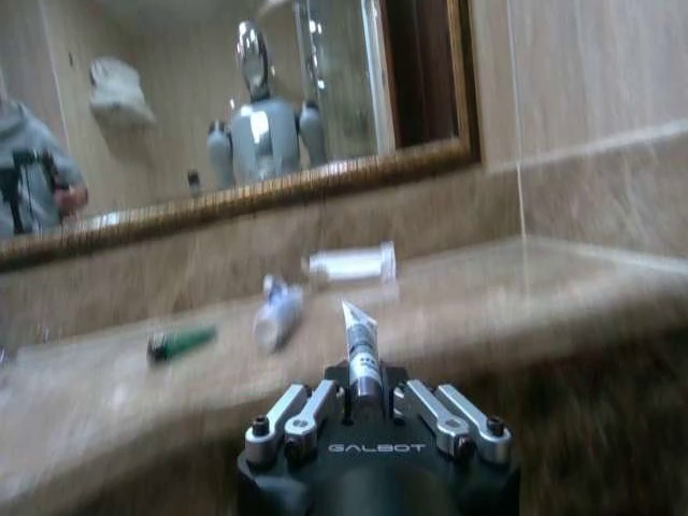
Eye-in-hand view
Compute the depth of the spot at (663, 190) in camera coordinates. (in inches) 16.9
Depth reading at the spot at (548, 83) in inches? 25.1
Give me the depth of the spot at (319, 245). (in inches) 29.2
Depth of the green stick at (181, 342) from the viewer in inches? 20.0
